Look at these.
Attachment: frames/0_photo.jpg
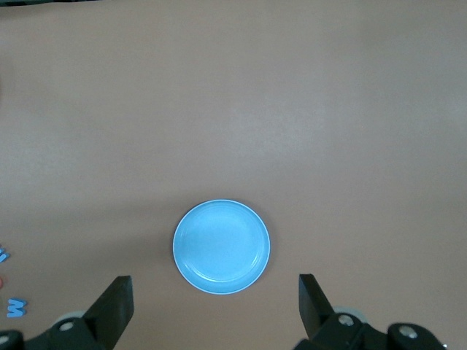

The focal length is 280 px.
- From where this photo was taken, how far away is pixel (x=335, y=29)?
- Estimated at 58.4 cm.
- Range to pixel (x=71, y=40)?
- Close to 57.2 cm.
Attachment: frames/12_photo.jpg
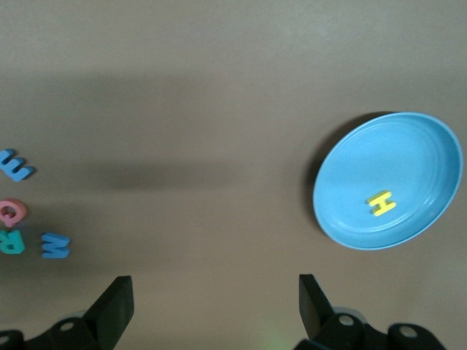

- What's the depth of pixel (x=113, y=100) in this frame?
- Roughly 31.9 cm.
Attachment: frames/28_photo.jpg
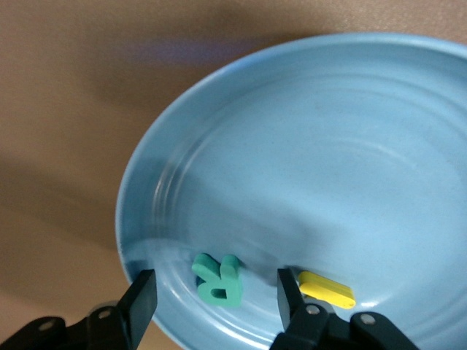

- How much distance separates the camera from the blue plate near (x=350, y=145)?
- 11.8 cm.
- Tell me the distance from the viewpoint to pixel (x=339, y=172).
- Estimated at 12.3 cm.
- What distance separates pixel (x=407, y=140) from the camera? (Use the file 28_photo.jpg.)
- About 11.3 cm.
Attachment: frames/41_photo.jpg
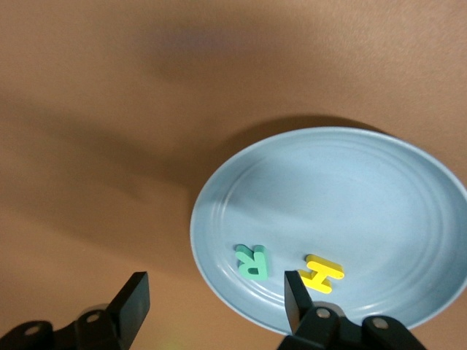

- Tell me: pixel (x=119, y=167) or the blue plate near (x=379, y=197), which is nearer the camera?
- The blue plate near (x=379, y=197) is nearer.
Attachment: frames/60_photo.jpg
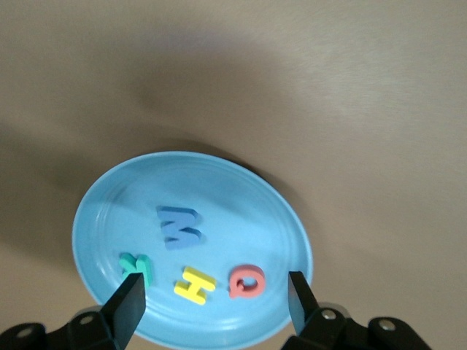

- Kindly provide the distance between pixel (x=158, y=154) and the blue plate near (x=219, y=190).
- That's roughly 5.6 cm.
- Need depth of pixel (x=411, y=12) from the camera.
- Approximately 17.3 cm.
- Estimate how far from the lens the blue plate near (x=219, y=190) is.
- It's 22.1 cm away.
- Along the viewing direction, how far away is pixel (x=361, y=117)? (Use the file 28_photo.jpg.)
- Roughly 11.1 cm.
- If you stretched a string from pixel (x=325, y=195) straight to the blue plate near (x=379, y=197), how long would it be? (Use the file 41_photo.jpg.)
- Approximately 3.6 cm.
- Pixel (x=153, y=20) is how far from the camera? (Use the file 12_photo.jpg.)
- Approximately 29.1 cm.
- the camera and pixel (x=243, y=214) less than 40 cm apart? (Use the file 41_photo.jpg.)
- Yes
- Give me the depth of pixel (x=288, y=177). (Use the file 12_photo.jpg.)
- Approximately 37.4 cm.
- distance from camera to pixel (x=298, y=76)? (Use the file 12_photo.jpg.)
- It's about 32.5 cm away.
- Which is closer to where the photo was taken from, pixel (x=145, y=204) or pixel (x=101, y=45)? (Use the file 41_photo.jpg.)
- Should be pixel (x=101, y=45).
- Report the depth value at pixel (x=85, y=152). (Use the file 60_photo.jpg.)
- It's about 22.6 cm away.
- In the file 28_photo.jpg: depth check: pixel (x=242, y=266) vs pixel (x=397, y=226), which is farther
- I think pixel (x=242, y=266).
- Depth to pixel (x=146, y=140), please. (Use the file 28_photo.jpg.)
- Roughly 10.6 cm from the viewpoint.
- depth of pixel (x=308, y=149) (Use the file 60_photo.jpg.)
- Looks like 20.9 cm.
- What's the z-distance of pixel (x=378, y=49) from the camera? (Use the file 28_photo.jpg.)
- The camera is 8.9 cm from pixel (x=378, y=49).
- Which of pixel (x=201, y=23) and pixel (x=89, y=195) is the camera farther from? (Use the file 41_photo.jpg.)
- My answer is pixel (x=89, y=195).
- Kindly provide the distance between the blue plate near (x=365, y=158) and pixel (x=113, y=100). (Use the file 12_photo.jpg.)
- It comes to 31.7 cm.
